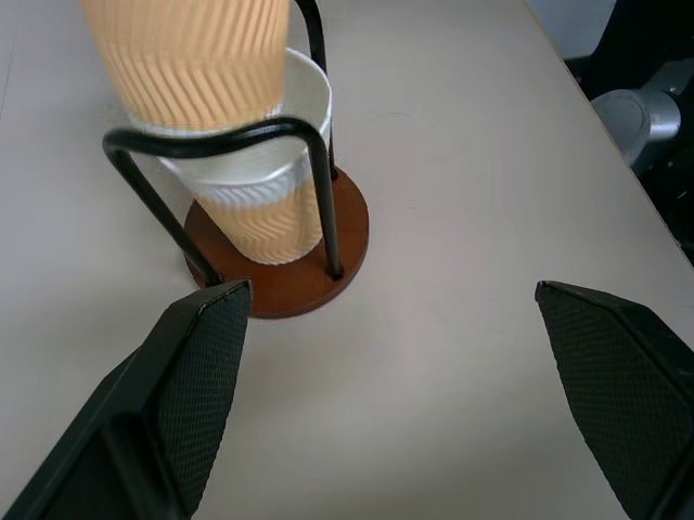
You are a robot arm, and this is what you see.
### Tell me the distance from the viewpoint to the spot at pixel x=132, y=57. I need it in centimeters. Use a full sentence.
From the viewpoint of this photo, the spot at pixel x=132, y=57 is 10.4 centimetres away.

### Tell me the distance from the viewpoint to the spot at pixel x=358, y=449. I need it in centimeters. Use a full sentence.
From the viewpoint of this photo, the spot at pixel x=358, y=449 is 19.3 centimetres away.

### Tell me the distance from the viewpoint to the spot at pixel x=609, y=316. I need it in centimeters. Use a full sentence.
From the viewpoint of this photo, the spot at pixel x=609, y=316 is 7.6 centimetres away.

### Tell me the distance from the viewpoint to the spot at pixel x=362, y=387. I need it in centimeters. Use a full sentence.
From the viewpoint of this photo, the spot at pixel x=362, y=387 is 20.4 centimetres away.

### Tell me the distance from the viewpoint to the spot at pixel x=292, y=124. I need it in centimeters. Use a full sentence.
From the viewpoint of this photo, the spot at pixel x=292, y=124 is 11.8 centimetres away.

### Tell me the distance from the viewpoint to the spot at pixel x=652, y=246. I need it in centimeters. Use a full sentence.
From the viewpoint of this photo, the spot at pixel x=652, y=246 is 23.1 centimetres away.

### I want to know how far the spot at pixel x=274, y=40 is from the camera. I need it in centimeters. Use a full sentence.
From where the picture was taken, the spot at pixel x=274, y=40 is about 11.7 centimetres away.

### Next, the distance between the spot at pixel x=609, y=316 and the spot at pixel x=132, y=57. I need it in centimeters. Use a full sentence.
As the crow flies, the spot at pixel x=609, y=316 to the spot at pixel x=132, y=57 is 12.0 centimetres.

